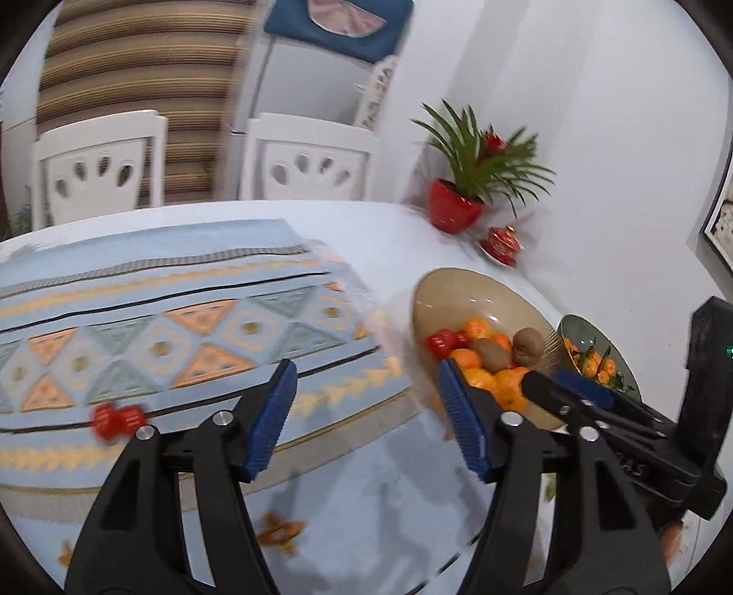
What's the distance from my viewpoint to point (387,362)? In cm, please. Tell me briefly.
Approximately 30.5 cm.

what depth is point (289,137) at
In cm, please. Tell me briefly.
Approximately 56.1 cm.

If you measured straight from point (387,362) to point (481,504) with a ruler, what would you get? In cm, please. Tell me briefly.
Straight line: 18.7 cm.

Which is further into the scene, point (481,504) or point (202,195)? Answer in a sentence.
It's point (202,195).

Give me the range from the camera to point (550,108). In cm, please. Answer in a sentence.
Point (550,108) sits about 51.3 cm away.

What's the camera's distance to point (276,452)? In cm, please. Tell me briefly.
19.6 cm from the camera.

